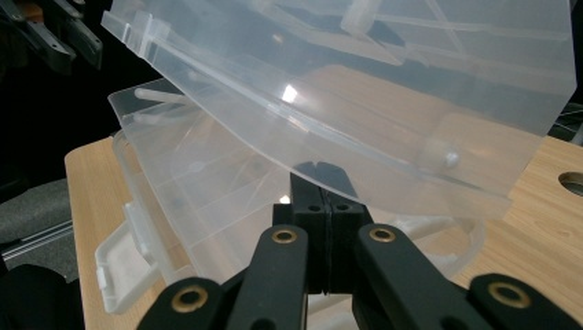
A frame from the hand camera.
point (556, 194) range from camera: 340 mm.
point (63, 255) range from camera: 1066 mm.
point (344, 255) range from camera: 78 mm.
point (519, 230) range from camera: 305 mm.
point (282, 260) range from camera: 61 mm.
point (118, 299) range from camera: 207 mm.
